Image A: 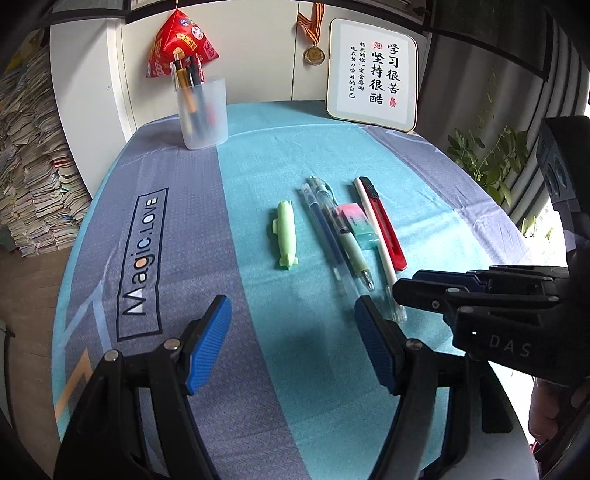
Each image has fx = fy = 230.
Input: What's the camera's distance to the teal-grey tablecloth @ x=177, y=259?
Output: 15.8 cm.
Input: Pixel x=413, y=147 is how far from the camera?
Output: 33.8 cm.
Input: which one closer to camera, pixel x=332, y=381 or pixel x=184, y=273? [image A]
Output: Pixel x=332, y=381.
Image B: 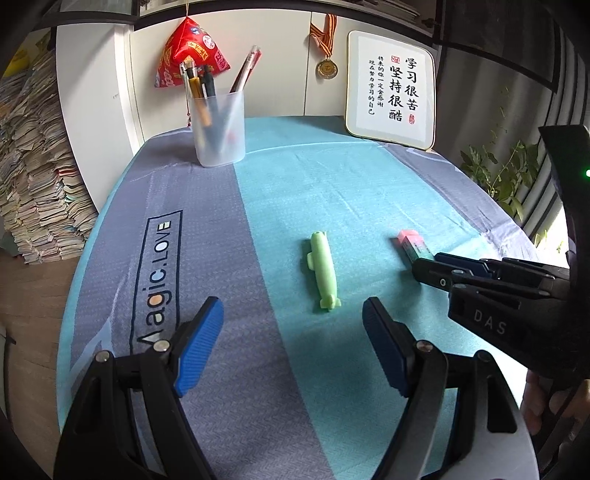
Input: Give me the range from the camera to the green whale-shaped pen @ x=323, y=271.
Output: 15.0 cm.
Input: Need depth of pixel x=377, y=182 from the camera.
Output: 26.1 cm.
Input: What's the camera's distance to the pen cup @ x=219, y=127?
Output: 23.6 cm.
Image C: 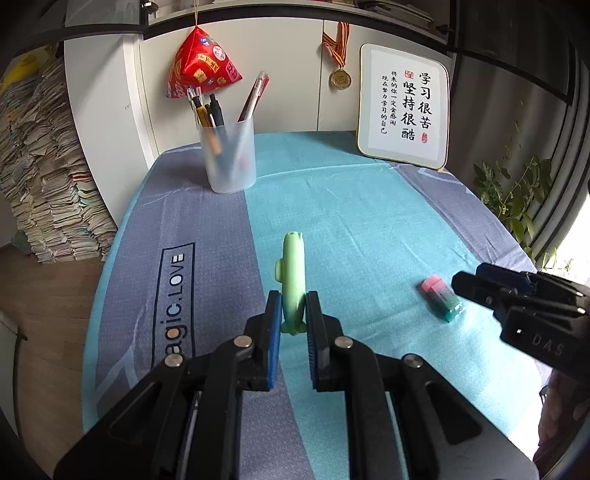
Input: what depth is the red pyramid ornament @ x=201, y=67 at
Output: 34.6 cm.
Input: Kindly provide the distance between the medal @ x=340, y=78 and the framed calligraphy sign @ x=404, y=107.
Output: 31.0 cm.
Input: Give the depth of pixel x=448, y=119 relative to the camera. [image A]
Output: 64.5 cm.
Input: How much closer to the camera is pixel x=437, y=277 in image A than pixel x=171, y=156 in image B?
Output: 15.6 cm.
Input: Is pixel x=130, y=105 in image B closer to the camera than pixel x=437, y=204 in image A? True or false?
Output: False.
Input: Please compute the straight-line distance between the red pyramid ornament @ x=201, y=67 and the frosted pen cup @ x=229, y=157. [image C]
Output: 31.2 cm.
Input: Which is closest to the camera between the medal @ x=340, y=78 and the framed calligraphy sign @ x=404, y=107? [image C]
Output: The framed calligraphy sign.
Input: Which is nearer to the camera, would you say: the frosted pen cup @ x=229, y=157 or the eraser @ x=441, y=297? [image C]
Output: The eraser.
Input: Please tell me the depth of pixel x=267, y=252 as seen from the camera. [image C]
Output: 21.6 cm.
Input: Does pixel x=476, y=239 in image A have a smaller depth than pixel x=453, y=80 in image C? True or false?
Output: True.
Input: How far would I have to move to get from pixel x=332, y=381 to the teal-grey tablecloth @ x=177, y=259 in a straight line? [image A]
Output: 14.0 cm.
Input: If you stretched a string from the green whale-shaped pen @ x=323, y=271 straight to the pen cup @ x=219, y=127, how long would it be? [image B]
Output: 20.9 cm.
